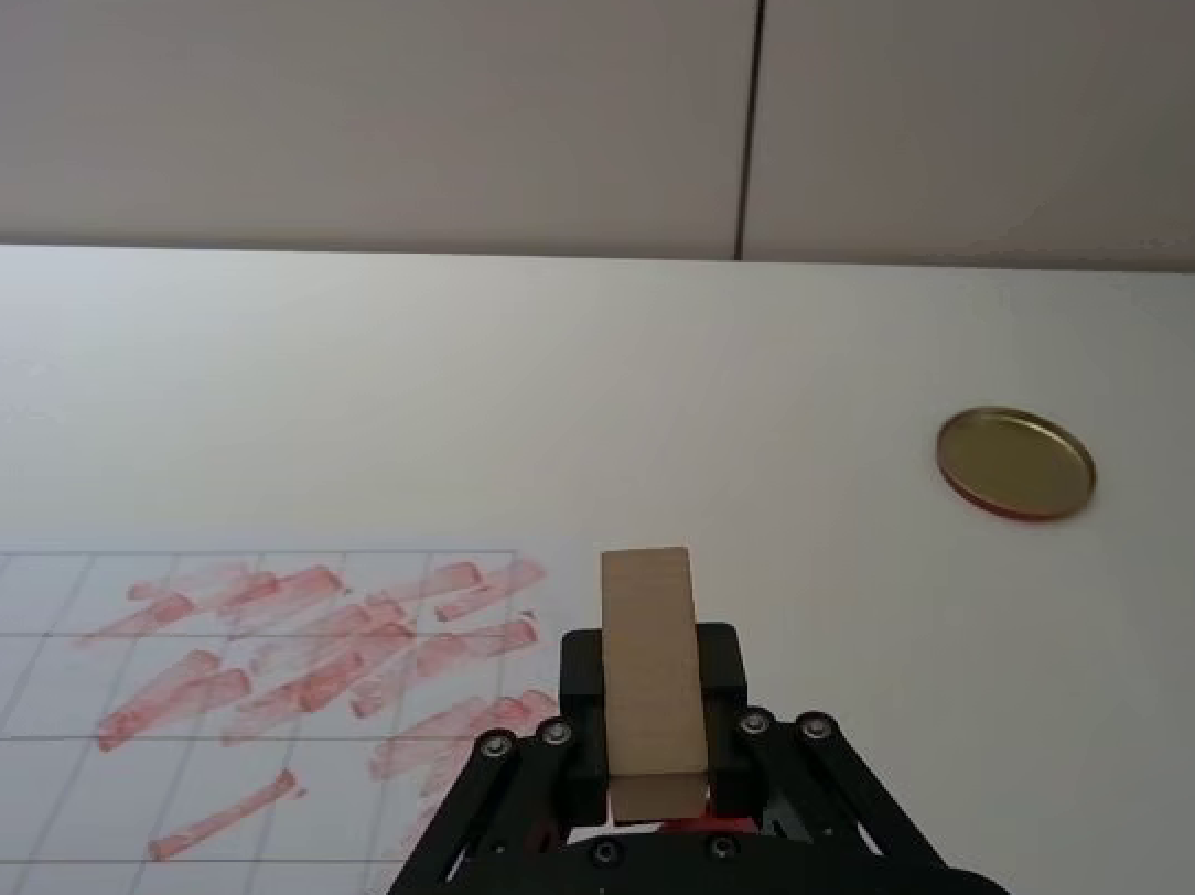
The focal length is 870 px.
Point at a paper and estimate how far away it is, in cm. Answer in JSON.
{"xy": [195, 750], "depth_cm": 28.3}
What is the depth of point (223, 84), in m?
0.428
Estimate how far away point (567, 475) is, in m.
0.375
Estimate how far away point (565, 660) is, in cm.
16.3
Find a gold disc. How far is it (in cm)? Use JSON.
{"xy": [1017, 464], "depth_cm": 37.8}
